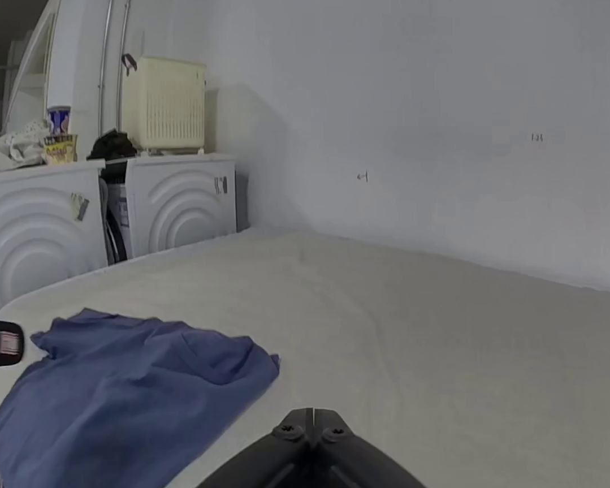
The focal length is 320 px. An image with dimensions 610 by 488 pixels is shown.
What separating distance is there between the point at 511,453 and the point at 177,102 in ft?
5.564

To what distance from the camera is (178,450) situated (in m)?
0.275

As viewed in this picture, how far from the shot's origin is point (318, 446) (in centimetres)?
8.3

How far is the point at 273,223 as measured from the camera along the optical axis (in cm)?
157.5

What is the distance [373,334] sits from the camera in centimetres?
52.4

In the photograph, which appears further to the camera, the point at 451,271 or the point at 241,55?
the point at 241,55

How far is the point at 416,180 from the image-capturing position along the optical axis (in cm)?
113.4

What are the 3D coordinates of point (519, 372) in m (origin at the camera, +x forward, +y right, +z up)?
(0.395, 0.331, -0.192)

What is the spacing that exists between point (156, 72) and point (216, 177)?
0.594 m

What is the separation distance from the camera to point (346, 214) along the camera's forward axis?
132.7 centimetres

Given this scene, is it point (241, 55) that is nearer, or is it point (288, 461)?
point (288, 461)

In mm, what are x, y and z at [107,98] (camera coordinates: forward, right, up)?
(1619, -1207, 914)

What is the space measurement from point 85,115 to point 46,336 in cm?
168.2

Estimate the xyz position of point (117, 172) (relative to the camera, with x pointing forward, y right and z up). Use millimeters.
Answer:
(1052, -694, 278)

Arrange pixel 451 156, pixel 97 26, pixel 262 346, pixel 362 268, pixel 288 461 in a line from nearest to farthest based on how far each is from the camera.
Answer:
pixel 288 461, pixel 262 346, pixel 362 268, pixel 451 156, pixel 97 26

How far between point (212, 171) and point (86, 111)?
1038 millimetres

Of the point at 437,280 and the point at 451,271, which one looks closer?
the point at 437,280

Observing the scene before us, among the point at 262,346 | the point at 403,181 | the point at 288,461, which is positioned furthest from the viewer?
the point at 403,181

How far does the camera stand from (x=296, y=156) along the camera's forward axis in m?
1.429

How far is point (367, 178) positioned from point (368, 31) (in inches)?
24.34

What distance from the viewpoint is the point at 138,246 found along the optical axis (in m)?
1.101

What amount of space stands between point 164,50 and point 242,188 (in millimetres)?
1248

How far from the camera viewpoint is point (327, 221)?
1391 millimetres
